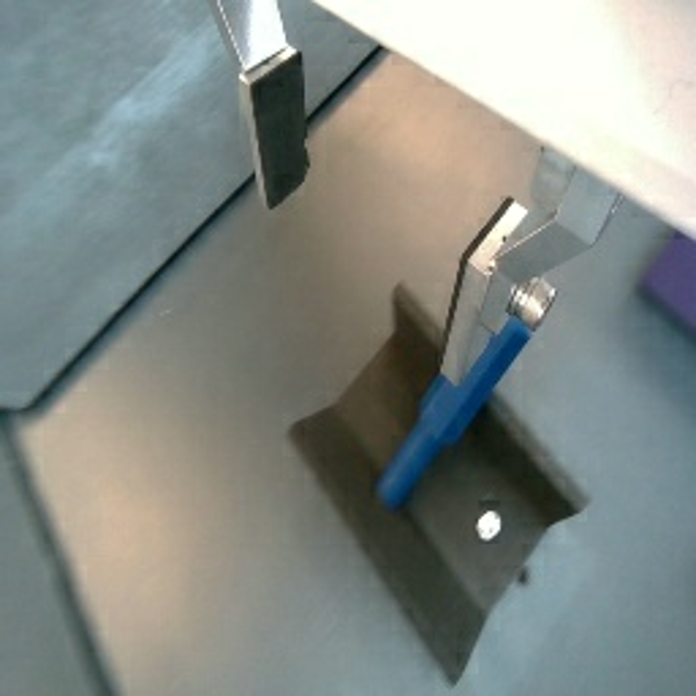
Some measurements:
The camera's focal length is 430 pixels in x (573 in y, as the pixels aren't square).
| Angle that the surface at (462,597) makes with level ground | 50 degrees |
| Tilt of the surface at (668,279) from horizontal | 89 degrees |
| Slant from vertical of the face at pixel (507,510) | 88 degrees |
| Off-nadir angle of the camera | 23 degrees |
